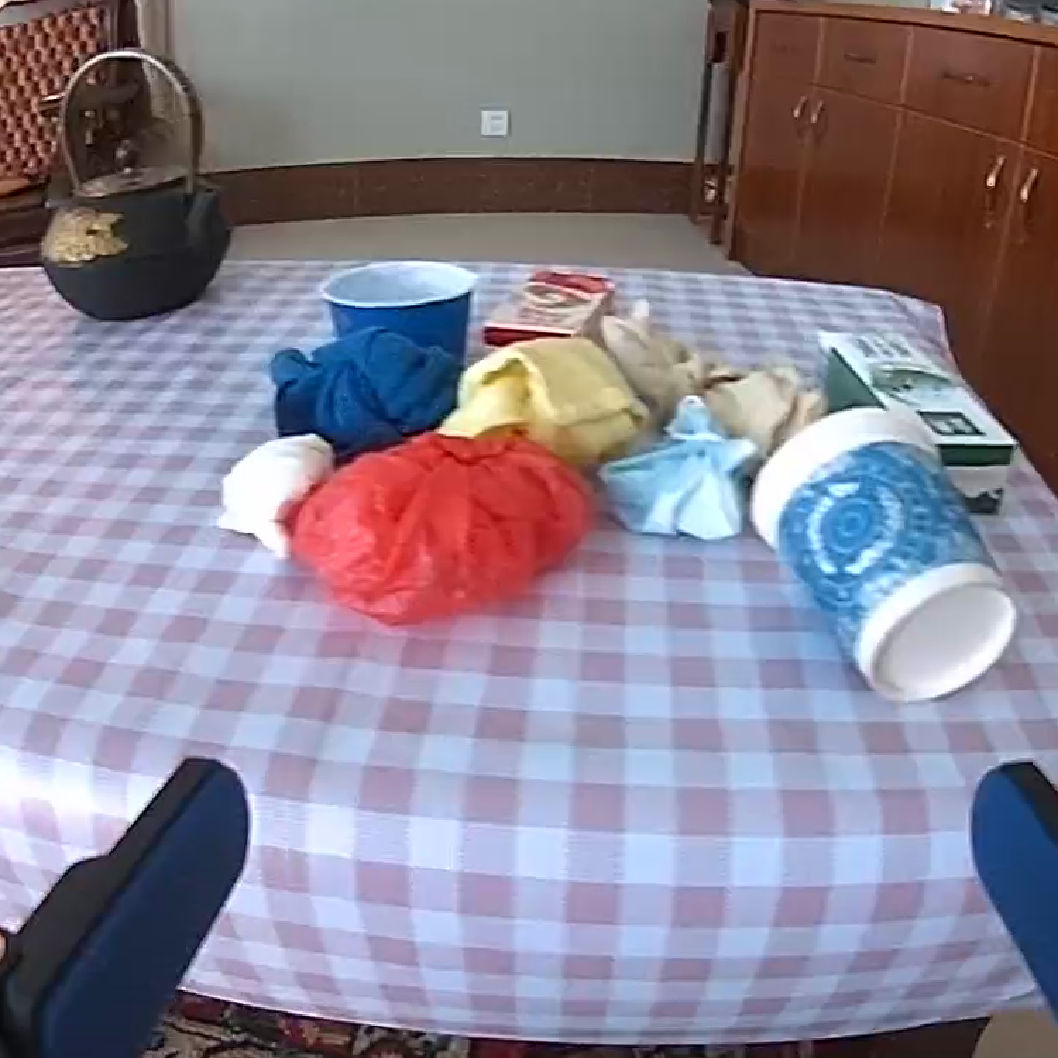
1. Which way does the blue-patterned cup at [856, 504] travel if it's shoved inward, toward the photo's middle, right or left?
left
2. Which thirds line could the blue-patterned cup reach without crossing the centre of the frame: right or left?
right
